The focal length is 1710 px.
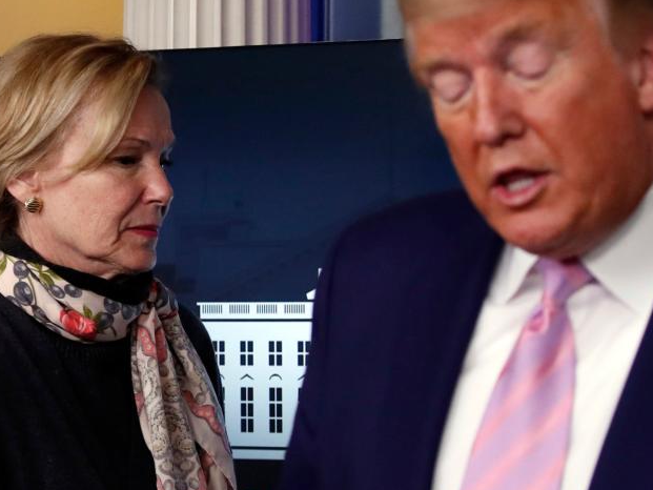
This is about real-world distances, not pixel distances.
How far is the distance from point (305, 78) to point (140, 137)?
1.17 meters

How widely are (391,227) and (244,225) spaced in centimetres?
223

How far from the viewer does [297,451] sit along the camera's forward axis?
5.95 ft

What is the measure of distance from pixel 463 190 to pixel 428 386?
0.28m

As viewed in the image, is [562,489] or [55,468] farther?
[55,468]

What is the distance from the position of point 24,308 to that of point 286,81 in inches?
55.7

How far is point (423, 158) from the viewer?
3980 millimetres

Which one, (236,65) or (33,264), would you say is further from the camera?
(236,65)

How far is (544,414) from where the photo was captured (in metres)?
1.61

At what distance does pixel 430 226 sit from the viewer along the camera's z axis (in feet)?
6.11

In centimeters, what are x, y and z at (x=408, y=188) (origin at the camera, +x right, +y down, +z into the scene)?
(19, -13, 399)

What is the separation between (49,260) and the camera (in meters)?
2.93

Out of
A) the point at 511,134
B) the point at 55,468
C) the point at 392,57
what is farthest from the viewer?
the point at 392,57

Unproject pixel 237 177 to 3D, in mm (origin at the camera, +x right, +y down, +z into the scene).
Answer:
(-216, -164, 4134)

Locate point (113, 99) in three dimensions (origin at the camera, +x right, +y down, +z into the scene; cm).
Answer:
(-36, -25, 290)

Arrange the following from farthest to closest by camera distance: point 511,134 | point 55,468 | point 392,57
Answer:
1. point 392,57
2. point 55,468
3. point 511,134

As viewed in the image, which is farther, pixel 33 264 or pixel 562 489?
pixel 33 264

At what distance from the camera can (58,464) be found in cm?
270

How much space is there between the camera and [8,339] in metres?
2.78

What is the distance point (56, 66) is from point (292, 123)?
1.23 metres

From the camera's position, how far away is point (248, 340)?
159 inches

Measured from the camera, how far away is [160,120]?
3.00 meters

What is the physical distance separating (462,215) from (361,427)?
0.95 feet
